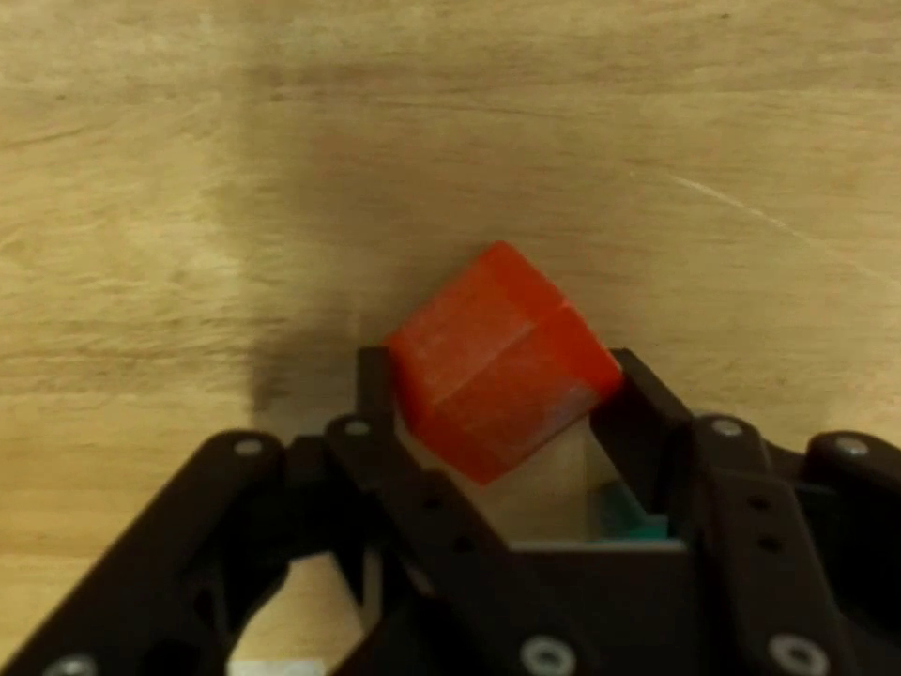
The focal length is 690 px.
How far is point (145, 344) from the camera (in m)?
0.18
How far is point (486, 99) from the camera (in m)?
0.16
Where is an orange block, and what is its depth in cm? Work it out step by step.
Location: (496, 329)
Opposite edges: (409, 428), (572, 304)
Size in pixels = √((572 - 409)² + (428 - 304)²) = 205 px
True size ≈ 4.3 cm
Distance = focal length · true size / size in pixels = 690 · 4.3 / 205 = 14.5 cm
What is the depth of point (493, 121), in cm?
16.1
